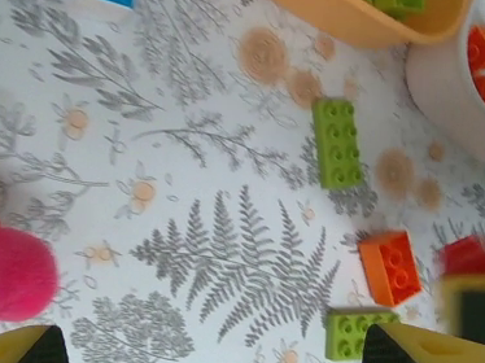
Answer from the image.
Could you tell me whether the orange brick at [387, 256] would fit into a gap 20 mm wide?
Nope.
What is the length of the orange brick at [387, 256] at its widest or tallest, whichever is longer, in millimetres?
Measured along its longest side, the orange brick at [387, 256] is about 53 mm.
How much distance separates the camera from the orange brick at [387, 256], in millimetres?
The orange brick at [387, 256] appears at a camera distance of 364 mm.
